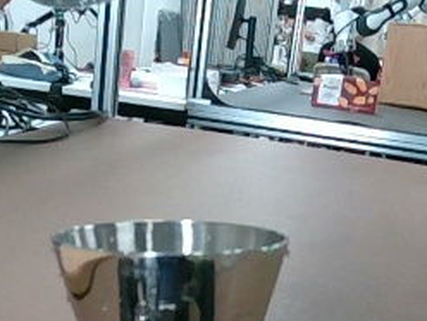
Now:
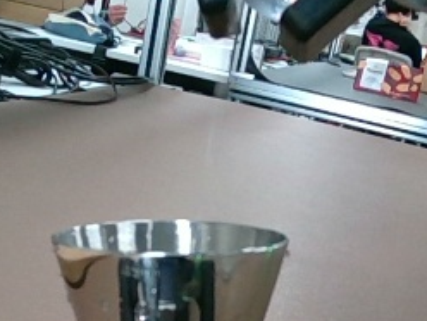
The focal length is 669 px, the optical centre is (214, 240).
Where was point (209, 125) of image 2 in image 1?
[167, 153]
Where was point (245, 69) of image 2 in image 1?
[201, 95]
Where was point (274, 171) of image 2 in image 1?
[228, 194]
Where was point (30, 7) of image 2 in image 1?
out of view
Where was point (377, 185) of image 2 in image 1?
[333, 199]
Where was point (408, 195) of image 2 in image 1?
[364, 207]
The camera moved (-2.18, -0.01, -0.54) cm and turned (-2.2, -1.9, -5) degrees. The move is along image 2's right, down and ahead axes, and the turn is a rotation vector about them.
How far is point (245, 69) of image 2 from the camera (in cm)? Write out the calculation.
Same point in image 1: (201, 95)
Lens distortion: small
Without the rotation = (201, 95) rotated by (2.2, 1.9, 5) degrees = (237, 68)
Parallax in x = 237 - 245 = -8 px, too small to triangulate
Depth ~ 191.8 cm
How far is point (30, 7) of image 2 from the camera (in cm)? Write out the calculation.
Same point in image 1: out of view, so can't triangulate
Depth ~ 236.7 cm
